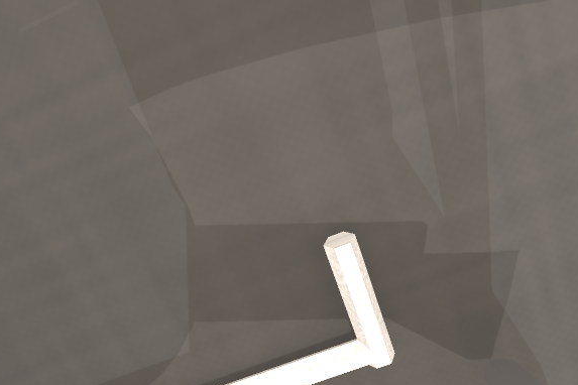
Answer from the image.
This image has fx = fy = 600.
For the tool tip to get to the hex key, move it 1.2 centimetres right, 0.3 centimetres down and 0.1 centimetres forward.
